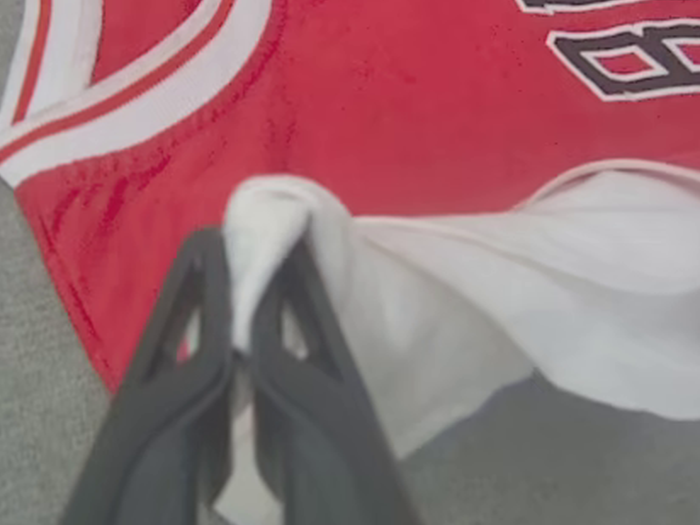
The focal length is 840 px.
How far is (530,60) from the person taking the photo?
0.236 meters

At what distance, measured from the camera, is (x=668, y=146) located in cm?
22.7

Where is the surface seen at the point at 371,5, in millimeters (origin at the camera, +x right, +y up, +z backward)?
(6, 76, -241)

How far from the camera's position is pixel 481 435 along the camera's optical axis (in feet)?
0.636

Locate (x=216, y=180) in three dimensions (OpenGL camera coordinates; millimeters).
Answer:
(-33, 20, -203)

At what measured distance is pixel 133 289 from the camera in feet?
0.621

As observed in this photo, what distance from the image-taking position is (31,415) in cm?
17.9

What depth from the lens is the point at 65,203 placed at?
0.199 meters

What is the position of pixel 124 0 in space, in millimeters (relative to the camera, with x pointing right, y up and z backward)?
(-65, 76, -233)

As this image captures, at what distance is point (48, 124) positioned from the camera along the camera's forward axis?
21.0 centimetres

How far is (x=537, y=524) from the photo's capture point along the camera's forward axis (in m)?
0.188

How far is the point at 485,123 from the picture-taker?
22.4 centimetres
